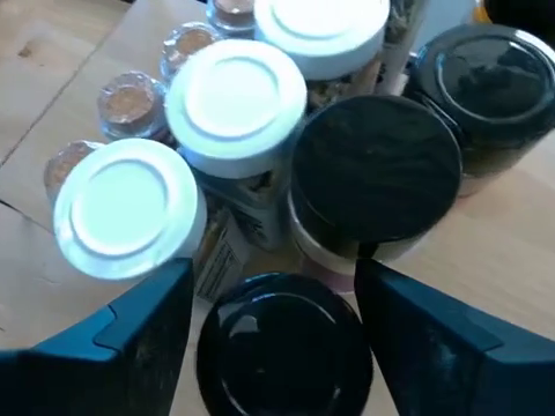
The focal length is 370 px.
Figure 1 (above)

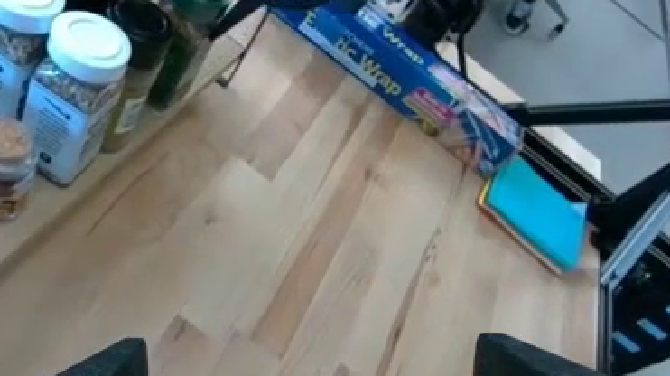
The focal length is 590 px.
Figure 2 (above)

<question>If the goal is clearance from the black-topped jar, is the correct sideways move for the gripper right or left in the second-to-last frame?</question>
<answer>left</answer>
